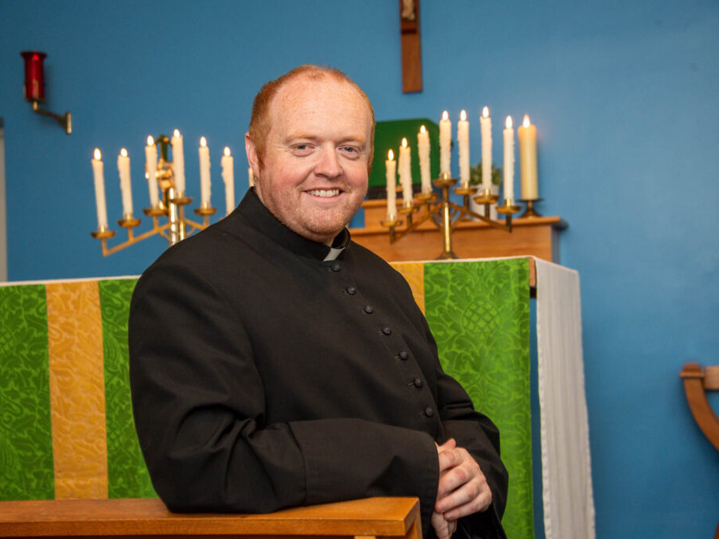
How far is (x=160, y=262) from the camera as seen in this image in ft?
4.30

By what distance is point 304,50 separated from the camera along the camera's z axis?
3.90 m

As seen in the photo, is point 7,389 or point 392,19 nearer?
point 7,389

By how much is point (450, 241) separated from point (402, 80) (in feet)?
4.39

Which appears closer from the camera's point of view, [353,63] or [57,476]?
[57,476]

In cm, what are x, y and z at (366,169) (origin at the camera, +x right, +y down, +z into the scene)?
(1, -17, 149)

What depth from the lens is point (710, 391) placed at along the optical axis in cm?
342

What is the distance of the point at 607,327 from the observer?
11.6 ft

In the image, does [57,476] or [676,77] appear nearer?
[57,476]

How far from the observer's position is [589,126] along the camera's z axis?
141 inches

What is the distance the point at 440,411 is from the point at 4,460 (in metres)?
1.29

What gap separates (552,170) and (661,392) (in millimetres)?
999

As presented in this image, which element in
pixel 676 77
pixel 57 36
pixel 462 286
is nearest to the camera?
pixel 462 286

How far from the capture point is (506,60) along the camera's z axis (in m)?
3.67

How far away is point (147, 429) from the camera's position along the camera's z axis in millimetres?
1190

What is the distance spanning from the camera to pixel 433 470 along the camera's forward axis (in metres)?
1.27

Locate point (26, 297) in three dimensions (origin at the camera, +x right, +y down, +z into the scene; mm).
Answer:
(-888, 74, 2315)

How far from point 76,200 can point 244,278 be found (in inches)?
117

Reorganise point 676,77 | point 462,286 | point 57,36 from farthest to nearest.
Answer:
point 57,36 → point 676,77 → point 462,286

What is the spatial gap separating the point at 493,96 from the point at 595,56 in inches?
17.2

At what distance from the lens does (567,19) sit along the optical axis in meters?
3.61

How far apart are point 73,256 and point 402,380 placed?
2.98m

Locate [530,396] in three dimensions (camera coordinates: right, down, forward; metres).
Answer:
(0.44, 0.33, 2.25)
